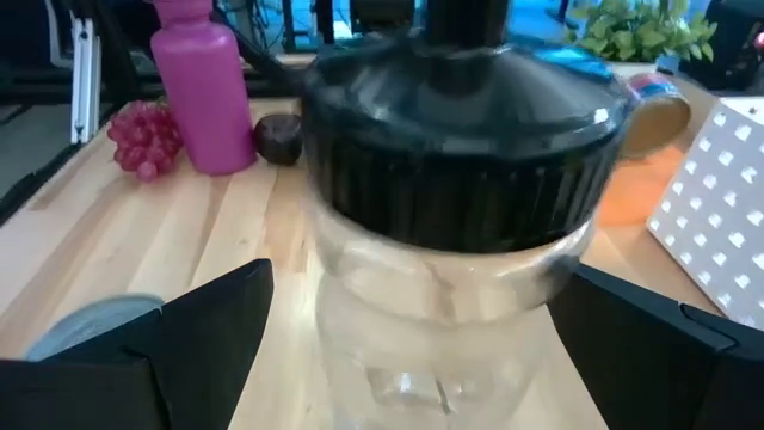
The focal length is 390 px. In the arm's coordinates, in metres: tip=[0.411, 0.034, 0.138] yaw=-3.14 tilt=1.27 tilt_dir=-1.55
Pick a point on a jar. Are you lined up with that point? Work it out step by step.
Jar: at (454, 179)
Spot straight below the gripper: (417, 277)
Gap right in the picture ≈ 0.002 m
Gap up in the picture ≈ -0.028 m (measured parallel to the ground, though from here the point appears above the landing spot)
Picture right, in the arm's axes = (cos(yaw), sin(yaw)) = (cos(-3.14), sin(-3.14)) = (-1.000, -0.002)
Picture up, in the arm's axes = (-sin(yaw), cos(yaw)) = (0.002, -1.000)
Move = gap right × picture right + gap up × picture up = 0.002 × (-1.000, -0.002) + (-0.028) × (0.002, -1.000) = (-0.002, 0.028) m
Target = tip + move = (0.411, 0.034) + (-0.002, 0.028) = (0.409, 0.062) m
Distance to move = √((-0.002)² + 0.028²) = 0.028 m
Lined up (within 0.02 m)? 0.028 ≥ 0.02, so no
